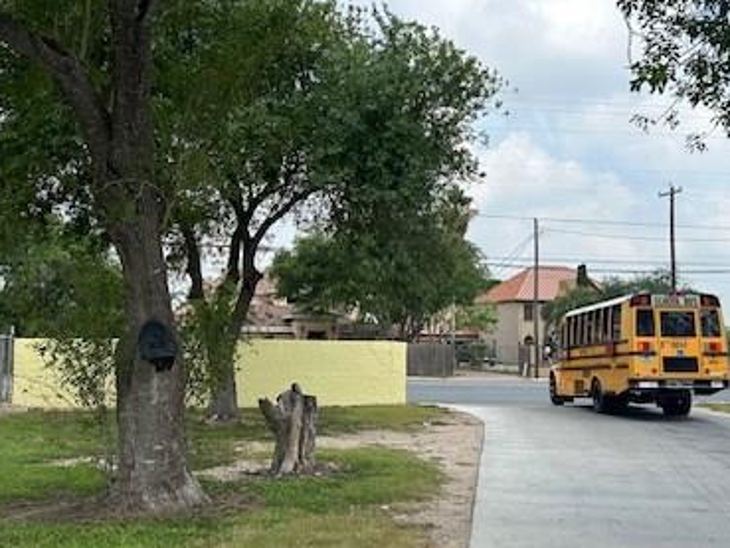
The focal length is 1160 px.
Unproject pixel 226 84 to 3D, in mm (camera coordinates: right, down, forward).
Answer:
(-1498, -2054, 12457)

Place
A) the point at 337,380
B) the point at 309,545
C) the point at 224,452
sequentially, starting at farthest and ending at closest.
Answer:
the point at 337,380, the point at 224,452, the point at 309,545

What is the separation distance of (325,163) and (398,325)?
1703 inches

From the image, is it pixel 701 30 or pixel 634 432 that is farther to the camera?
pixel 634 432

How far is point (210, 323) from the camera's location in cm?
1237

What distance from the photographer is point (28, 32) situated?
10357mm

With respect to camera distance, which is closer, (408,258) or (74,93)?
(74,93)

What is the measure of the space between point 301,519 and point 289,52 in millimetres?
10636

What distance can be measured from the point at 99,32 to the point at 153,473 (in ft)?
16.4

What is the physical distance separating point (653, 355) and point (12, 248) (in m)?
13.9

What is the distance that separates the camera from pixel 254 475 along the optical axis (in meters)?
13.7

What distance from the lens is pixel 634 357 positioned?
24.2 m

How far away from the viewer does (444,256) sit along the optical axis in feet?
81.9

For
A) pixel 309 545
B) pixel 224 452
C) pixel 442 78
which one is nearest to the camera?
pixel 309 545

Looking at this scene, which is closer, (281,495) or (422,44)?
(281,495)

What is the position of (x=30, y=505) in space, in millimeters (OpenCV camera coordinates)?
(-3235, 2238, 11172)

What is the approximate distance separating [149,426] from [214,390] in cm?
233

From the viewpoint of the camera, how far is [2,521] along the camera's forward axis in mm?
10140

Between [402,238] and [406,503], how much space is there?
37.0 feet

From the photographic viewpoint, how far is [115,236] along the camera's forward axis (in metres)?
10.7

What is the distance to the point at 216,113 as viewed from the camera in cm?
1244

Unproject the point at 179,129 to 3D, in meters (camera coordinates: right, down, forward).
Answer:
(-1.97, -1.53, 12.21)

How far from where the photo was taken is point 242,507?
11.0m
